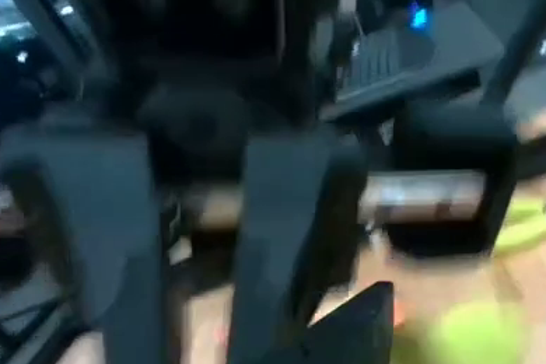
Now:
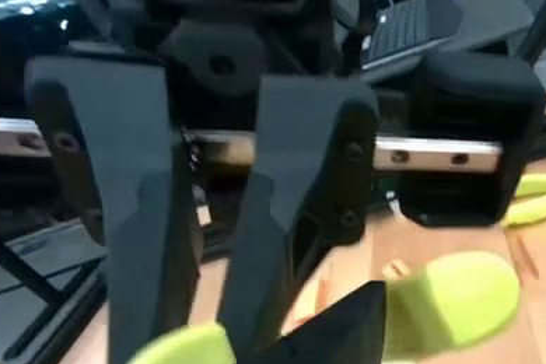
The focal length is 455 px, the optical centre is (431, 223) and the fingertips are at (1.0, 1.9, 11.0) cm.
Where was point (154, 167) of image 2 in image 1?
[140, 238]
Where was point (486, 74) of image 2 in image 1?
[464, 129]
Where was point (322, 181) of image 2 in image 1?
[312, 239]
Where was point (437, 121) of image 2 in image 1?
[418, 164]
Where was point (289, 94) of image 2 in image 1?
[275, 157]
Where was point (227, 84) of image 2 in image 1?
[208, 144]
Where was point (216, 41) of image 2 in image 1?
[196, 104]
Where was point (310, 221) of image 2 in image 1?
[302, 275]
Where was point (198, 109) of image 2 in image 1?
[177, 166]
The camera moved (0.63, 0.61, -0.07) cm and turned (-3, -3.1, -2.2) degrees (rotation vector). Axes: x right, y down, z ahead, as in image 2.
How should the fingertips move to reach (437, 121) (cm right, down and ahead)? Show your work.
Match in image 1: (418, 164)
Lens distortion: small
With the camera's turn undone = (418, 164) rotated by (3, 3.1, 2.2) degrees = (445, 140)
Disparity in y = 140 - 121 = 19 px
Pixels from centre = 140 - 223 = -83 px
Depth = (focal length × move down - pixels from centre × move ahead) / disparity = (455 × 0.61 - (-83) × (-0.07)) / 19 = (277.55 - 5.81) / 19 = 271.74 / 19 = 14.3 cm
Right of the camera = (x - centre x) × depth / focal length = (437 - 431) × 14.3 / 455 = 0.2 cm
Down from the camera = (y - centre y) × depth / focal length = (121 - 223) × 14.3 / 455 = -3.2 cm
From the fingertips = (right, down, depth) - fingertips = (0.2, -3.2, 14.3) - (1.0, 1.9, 11.0) = (-0.8, -5.1, 3.3) cm
Between the fingers? no
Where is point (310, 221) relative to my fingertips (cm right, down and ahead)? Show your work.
Match in image 1: (302, 275)
Lens distortion: small
With the camera's turn undone = (302, 275) rotated by (3, 3.1, 2.2) degrees = (327, 246)
Disparity in y = 246 - 221 = 25 px
Pixels from centre = 246 - 223 = 23 px
Depth = (focal length × move down - pixels from centre × move ahead) / disparity = (455 × 0.61 - 23 × (-0.07)) / 25 = (277.55 - (-1.61)) / 25 = 279.16 / 25 = 11.2 cm
Right of the camera = (x - centre x) × depth / focal length = (310 - 431) × 11.2 / 455 = -3.0 cm
Down from the camera = (y - centre y) × depth / focal length = (221 - 223) × 11.2 / 455 = 0.0 cm
From the fingertips = (right, down, depth) - fingertips = (-3.0, 0.0, 11.2) - (1.0, 1.9, 11.0) = (-4.0, -1.9, 0.2) cm
Between the fingers? maybe
